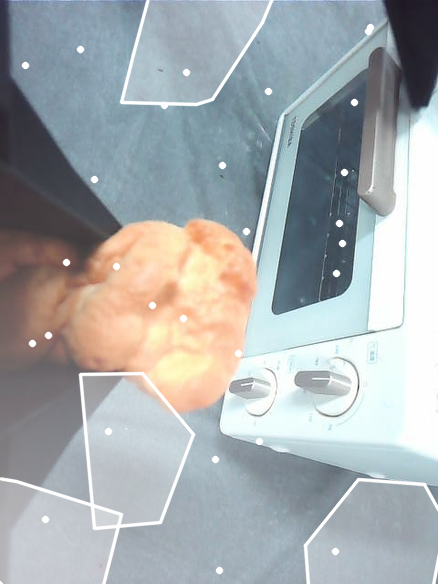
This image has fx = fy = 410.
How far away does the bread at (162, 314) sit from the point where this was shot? In camera coordinates, the bread at (162, 314) has a depth of 3.9 inches.
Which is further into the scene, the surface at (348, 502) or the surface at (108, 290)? Of the surface at (348, 502) and the surface at (108, 290), the one farther from the camera is the surface at (348, 502).
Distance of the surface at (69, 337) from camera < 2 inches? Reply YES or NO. NO.
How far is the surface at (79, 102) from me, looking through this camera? The estimated depth of the surface at (79, 102) from the camera is 14.7 inches.
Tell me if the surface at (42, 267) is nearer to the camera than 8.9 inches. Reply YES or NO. YES.
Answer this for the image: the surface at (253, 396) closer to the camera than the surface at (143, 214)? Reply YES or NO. YES.
